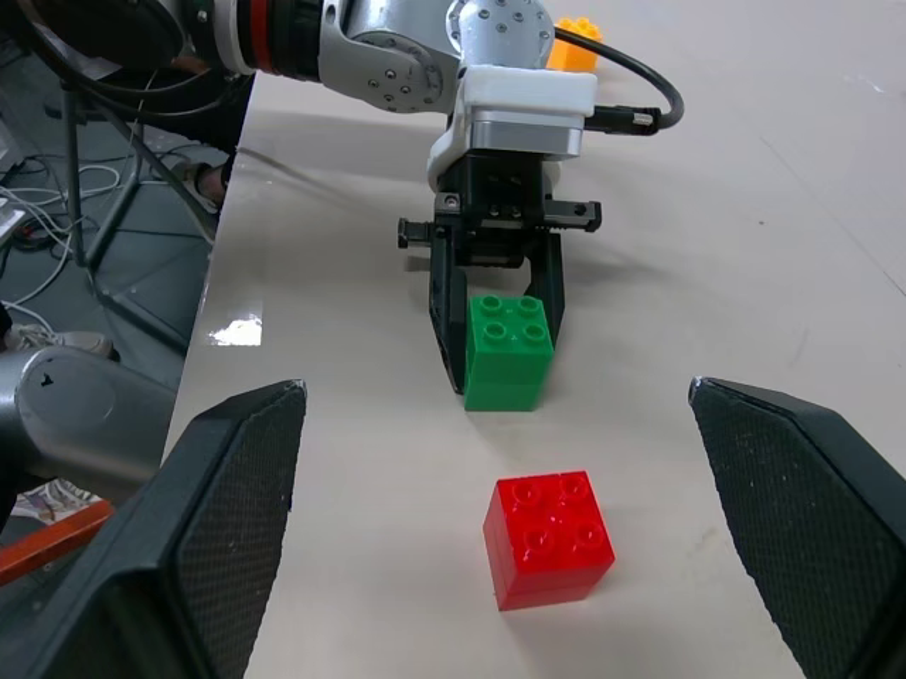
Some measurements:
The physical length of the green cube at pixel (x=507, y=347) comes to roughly 5 cm.
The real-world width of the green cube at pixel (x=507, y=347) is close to 3 cm.
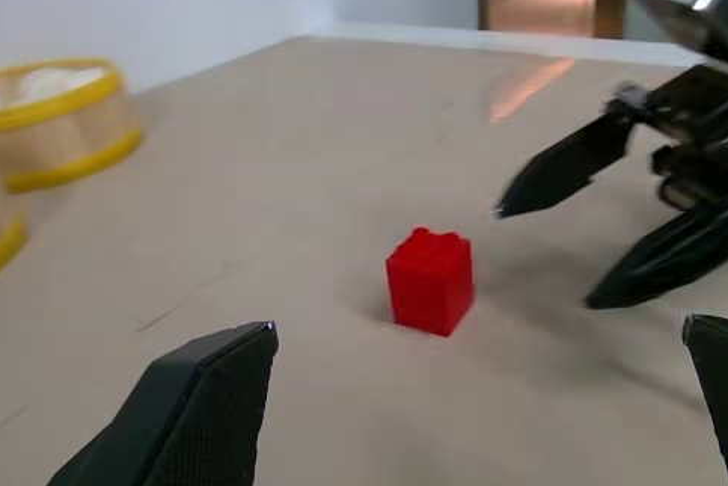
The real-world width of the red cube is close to 4 cm.
